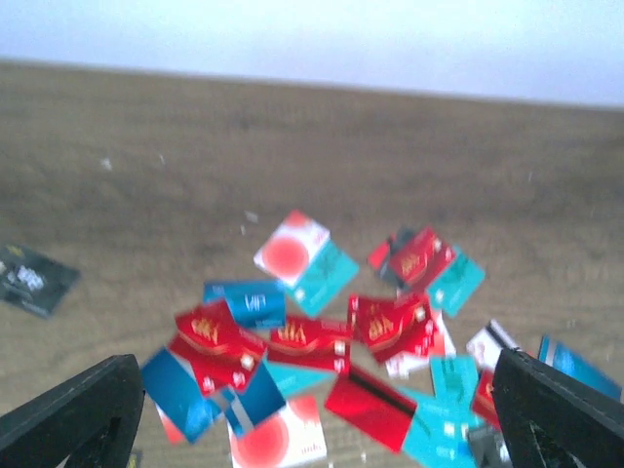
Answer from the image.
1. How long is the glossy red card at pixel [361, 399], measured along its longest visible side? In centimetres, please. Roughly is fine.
9
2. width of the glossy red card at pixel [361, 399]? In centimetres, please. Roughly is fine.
5
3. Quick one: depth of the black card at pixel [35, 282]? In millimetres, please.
376
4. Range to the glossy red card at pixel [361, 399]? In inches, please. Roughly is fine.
15
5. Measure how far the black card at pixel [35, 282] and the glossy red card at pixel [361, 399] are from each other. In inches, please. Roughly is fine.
14
